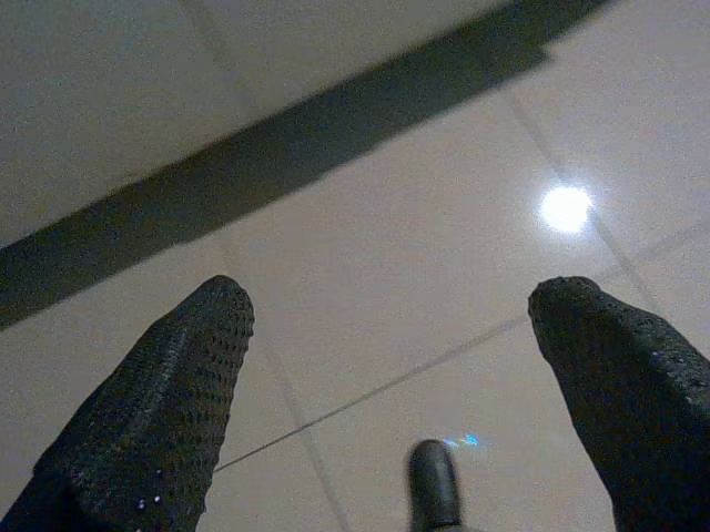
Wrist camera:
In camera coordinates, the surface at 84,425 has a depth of 2.4 inches.
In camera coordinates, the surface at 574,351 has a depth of 3.4 inches.
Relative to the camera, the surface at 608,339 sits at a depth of 3.0 inches.
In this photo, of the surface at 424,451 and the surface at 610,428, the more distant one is the surface at 424,451.
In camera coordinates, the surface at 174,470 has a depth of 2.6 inches.
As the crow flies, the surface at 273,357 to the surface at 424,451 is 10.6 inches.
